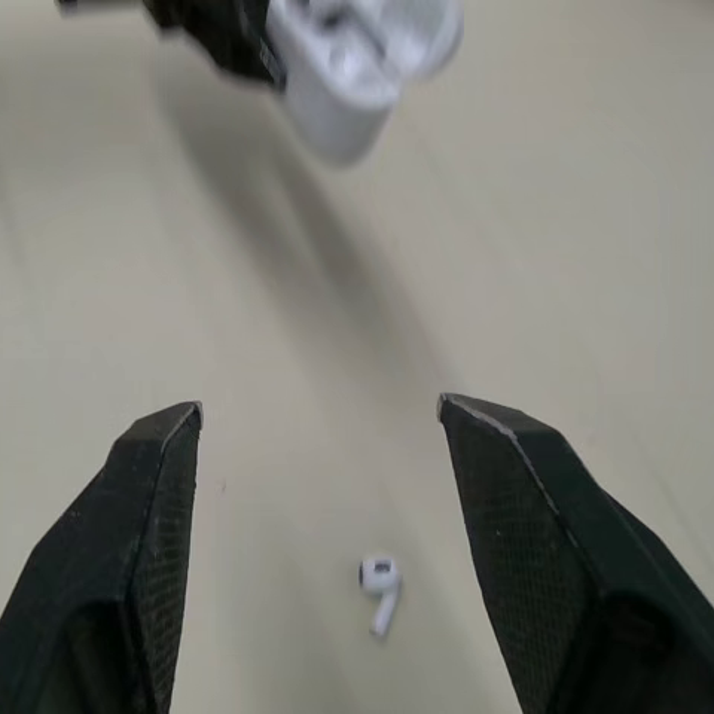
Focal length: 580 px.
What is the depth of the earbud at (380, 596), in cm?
22.0
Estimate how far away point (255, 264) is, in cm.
31.1
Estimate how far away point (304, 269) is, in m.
0.312
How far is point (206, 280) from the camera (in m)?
0.303
